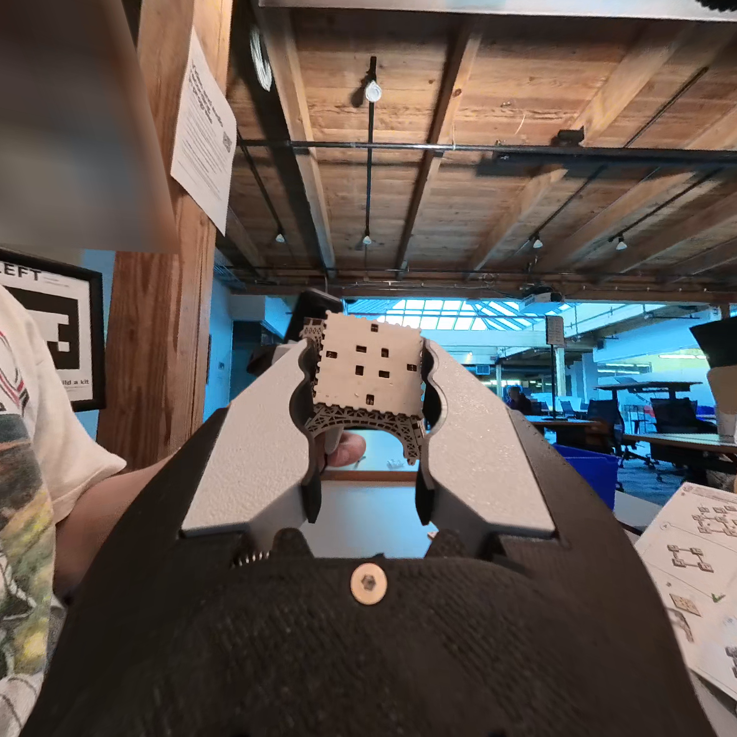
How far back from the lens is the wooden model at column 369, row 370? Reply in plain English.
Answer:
That's 5 in.
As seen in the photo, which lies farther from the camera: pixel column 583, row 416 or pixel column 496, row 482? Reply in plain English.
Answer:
I'd go with pixel column 583, row 416.
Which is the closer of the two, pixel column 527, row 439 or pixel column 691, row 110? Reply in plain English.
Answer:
I'd say pixel column 527, row 439.
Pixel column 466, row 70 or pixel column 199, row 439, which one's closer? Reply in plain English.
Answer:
pixel column 199, row 439
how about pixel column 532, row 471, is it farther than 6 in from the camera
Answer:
no
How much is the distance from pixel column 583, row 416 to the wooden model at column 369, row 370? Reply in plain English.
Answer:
~201 in
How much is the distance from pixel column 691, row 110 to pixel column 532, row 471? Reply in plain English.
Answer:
Somewhere around 174 in.
